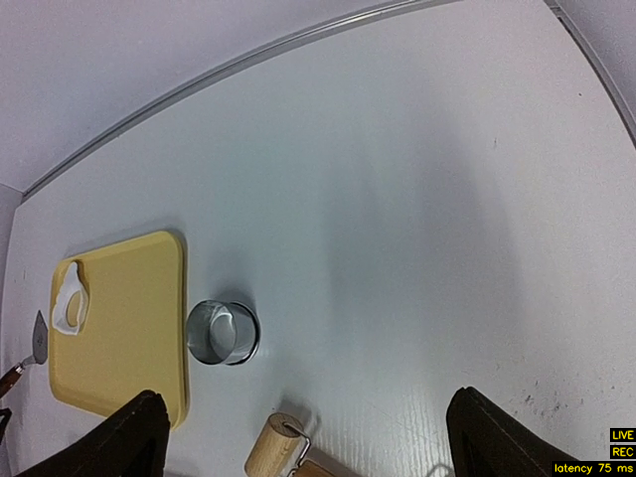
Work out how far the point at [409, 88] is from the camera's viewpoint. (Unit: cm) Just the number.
29.6
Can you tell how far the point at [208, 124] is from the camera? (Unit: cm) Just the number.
38.8
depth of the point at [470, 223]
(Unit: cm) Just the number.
24.6
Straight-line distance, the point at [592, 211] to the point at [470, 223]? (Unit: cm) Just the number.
10.7
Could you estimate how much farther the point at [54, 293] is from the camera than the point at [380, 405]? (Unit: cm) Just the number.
20.3
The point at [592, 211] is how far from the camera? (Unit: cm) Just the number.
20.7
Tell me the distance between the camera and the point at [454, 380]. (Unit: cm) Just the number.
22.2
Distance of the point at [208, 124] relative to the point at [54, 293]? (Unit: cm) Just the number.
37.1
